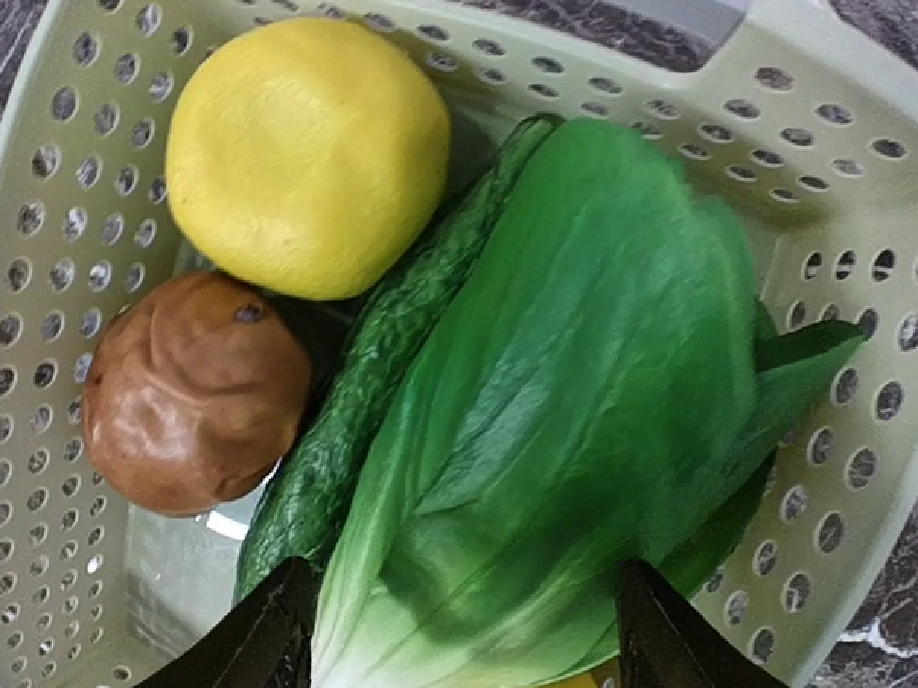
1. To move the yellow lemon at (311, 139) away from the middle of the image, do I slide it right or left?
left
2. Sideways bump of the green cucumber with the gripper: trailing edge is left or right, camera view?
right
